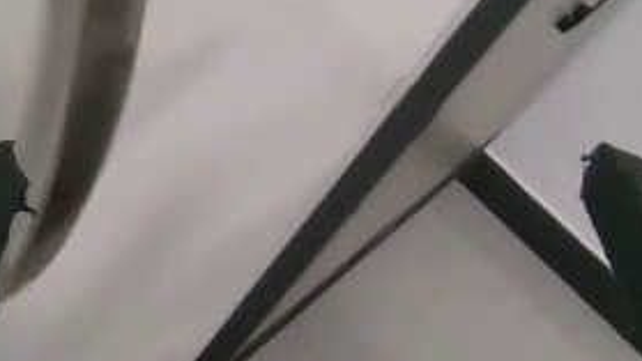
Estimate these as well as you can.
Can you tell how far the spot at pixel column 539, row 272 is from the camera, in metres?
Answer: ~1.250 m
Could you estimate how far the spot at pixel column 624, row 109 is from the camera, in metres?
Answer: ~1.148 m
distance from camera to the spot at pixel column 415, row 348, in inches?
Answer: ~39.1 in
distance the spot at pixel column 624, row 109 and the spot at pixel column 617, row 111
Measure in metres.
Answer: ~0.010 m
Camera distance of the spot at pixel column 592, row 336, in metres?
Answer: ~1.235 m
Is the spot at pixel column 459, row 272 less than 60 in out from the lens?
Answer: Yes
